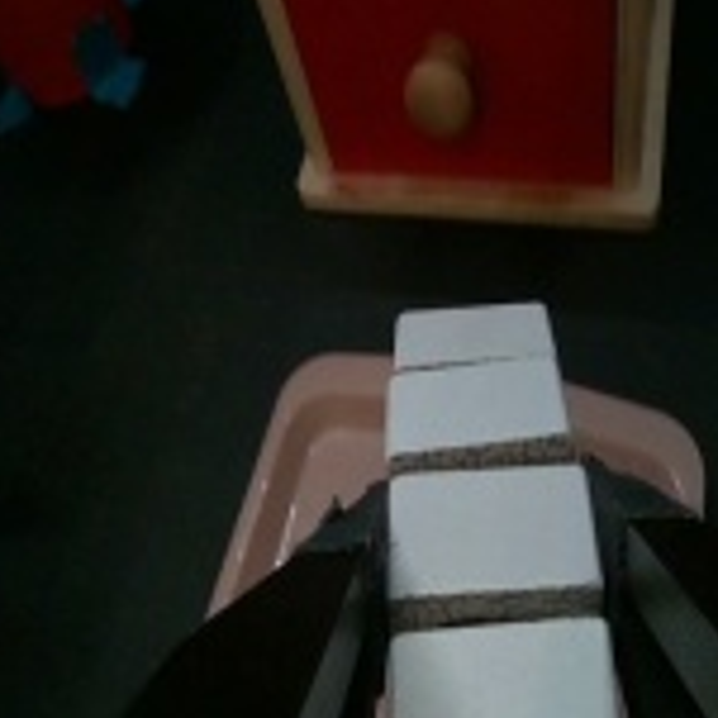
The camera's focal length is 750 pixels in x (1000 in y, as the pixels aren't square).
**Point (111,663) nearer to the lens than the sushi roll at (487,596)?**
Nope

